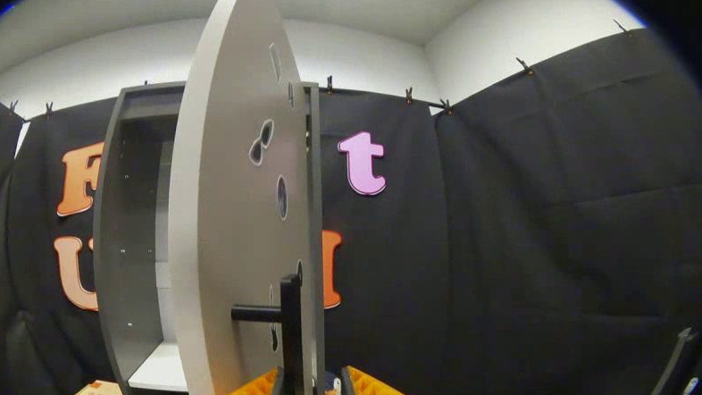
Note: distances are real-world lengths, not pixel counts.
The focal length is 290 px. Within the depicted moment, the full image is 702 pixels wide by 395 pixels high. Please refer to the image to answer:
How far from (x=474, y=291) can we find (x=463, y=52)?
1434 millimetres

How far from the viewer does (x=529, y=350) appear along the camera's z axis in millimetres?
643

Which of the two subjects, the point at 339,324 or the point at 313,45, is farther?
the point at 313,45

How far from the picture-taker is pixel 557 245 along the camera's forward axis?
66.2cm

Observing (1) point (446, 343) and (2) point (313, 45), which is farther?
(2) point (313, 45)

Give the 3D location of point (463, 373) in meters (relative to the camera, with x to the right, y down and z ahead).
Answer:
(0.442, 0.707, 0.836)

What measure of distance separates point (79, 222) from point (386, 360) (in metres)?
1.20

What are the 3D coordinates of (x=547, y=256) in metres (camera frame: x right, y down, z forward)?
(0.568, 0.156, 0.685)

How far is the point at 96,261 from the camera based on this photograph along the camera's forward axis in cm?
30.5

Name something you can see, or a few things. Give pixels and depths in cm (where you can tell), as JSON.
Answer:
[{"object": "grey shoe cabinet", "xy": [132, 255], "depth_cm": 43.8}, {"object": "pale shelf", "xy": [158, 367], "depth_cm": 35.7}, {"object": "dark stand", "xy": [685, 361]}]

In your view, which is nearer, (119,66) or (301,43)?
(119,66)

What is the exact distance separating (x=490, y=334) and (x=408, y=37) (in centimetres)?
194.4

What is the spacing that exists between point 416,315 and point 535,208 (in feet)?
1.86

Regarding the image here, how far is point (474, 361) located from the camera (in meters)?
0.81

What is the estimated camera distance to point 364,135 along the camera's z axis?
41.19 inches

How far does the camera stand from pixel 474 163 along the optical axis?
1.00m

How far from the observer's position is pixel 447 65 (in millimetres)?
1527

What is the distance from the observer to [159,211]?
1.998 ft
